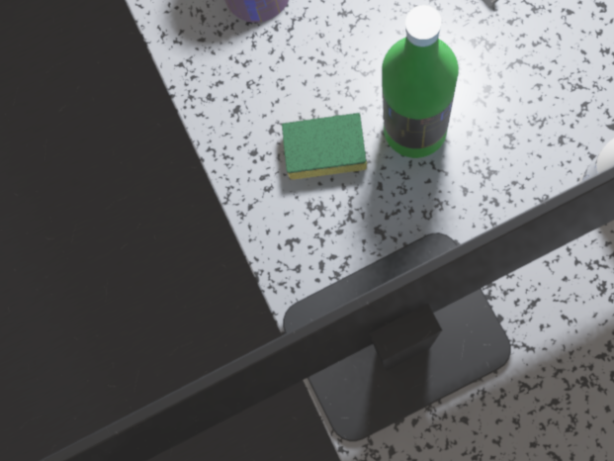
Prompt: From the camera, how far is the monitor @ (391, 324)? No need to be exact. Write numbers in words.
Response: Seventy-four centimetres

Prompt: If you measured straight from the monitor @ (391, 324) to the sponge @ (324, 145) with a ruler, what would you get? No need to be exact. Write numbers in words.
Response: Thirty-four centimetres

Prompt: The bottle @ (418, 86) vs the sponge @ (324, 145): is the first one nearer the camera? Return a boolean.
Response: True

